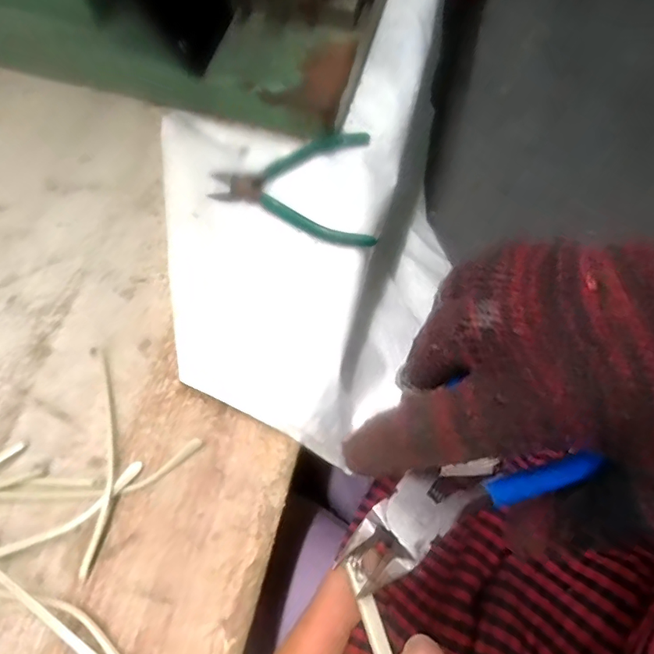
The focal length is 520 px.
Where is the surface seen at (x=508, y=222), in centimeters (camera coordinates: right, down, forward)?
(53.6, -30.8, 153.1)

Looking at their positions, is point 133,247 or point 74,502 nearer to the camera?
point 74,502

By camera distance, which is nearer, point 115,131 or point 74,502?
point 74,502

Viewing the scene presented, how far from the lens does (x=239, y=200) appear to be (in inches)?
14.72

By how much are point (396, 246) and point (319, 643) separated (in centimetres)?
52.2

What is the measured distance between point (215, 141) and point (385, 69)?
16.5 cm

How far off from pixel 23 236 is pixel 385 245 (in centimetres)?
37.1

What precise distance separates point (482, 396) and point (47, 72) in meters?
0.456

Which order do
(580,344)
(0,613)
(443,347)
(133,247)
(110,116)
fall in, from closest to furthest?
1. (580,344)
2. (443,347)
3. (0,613)
4. (133,247)
5. (110,116)

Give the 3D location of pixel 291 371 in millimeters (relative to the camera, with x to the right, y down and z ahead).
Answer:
(-23, 29, 340)

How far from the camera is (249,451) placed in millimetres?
324

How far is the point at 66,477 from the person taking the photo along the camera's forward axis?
31.5 cm

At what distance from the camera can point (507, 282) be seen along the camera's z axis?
190mm

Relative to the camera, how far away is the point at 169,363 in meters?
0.346

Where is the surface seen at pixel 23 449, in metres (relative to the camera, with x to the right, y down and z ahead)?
(-0.188, 0.075, 0.320)

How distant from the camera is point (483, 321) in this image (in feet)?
0.596

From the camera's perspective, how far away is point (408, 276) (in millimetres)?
589

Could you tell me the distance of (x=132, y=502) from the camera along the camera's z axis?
31.1cm

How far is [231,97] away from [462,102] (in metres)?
1.130

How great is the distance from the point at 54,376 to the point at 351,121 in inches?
11.64

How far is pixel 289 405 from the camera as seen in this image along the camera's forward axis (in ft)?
1.081

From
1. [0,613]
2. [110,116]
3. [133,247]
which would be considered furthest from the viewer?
[110,116]

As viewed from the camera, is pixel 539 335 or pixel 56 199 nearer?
pixel 539 335
